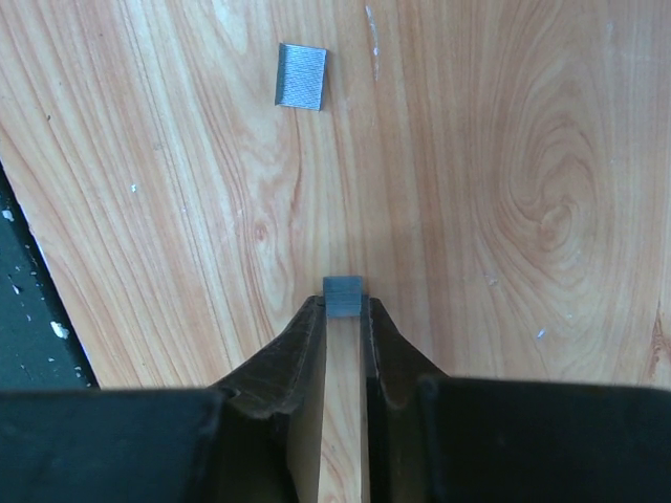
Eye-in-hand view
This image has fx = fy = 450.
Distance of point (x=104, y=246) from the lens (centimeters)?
Roughly 14.7 centimeters from the viewpoint.
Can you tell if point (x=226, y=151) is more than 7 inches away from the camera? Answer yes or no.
no
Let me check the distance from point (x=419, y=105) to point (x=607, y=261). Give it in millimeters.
It comes to 79 millimeters.
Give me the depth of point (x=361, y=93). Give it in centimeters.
The camera is 12.7 centimeters from point (x=361, y=93).
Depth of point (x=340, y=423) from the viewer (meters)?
I'd say 0.170 meters.
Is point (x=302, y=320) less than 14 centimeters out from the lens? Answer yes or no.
yes
